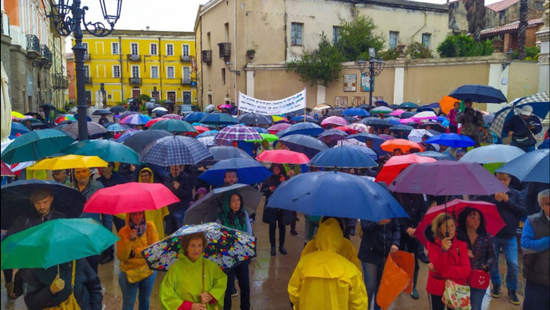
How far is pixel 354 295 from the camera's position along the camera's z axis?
4.03m

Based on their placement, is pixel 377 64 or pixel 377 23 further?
pixel 377 23

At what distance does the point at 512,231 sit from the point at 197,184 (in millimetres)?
4525

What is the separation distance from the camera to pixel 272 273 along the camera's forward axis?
7.02 meters

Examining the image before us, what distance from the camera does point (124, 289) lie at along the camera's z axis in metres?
5.03

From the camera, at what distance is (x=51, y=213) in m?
4.70

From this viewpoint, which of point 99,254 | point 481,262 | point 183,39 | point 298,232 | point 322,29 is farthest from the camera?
point 183,39

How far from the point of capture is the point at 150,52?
62750 millimetres

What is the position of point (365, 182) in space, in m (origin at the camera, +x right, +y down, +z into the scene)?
(0.88, 0.27, 4.56)

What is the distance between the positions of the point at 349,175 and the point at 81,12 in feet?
19.7

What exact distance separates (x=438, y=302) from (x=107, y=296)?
4.18 meters

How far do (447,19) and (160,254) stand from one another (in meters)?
37.7

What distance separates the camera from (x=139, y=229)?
16.1 feet

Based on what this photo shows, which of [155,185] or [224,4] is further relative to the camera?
[224,4]

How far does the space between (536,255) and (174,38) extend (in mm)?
63122

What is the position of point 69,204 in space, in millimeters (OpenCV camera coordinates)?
(-2148, 514, 4898)

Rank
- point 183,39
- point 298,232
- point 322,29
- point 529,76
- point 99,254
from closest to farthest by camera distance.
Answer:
point 99,254, point 298,232, point 529,76, point 322,29, point 183,39

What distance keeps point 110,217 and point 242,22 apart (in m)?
25.5

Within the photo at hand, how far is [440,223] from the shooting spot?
452 centimetres

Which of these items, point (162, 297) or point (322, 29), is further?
point (322, 29)

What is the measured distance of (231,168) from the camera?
660 cm

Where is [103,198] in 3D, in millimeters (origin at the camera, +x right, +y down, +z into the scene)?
(-1776, 452, 4863)

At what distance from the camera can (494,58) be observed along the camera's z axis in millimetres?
22469
